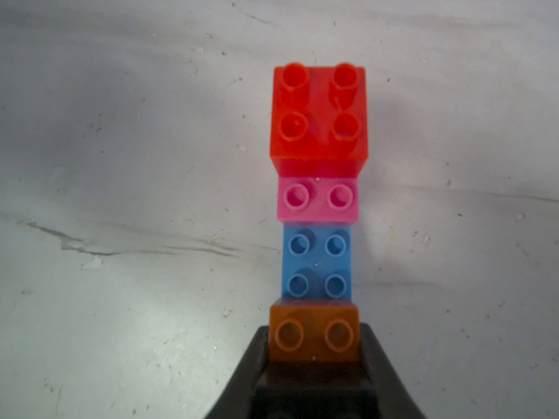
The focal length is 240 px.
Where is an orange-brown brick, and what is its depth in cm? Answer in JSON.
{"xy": [314, 328], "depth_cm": 7.8}
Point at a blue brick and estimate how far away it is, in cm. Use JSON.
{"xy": [316, 248], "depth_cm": 9.6}
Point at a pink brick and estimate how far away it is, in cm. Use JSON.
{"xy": [314, 199], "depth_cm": 8.8}
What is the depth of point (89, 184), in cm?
13.3
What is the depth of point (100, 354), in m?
0.118
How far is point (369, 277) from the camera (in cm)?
12.4
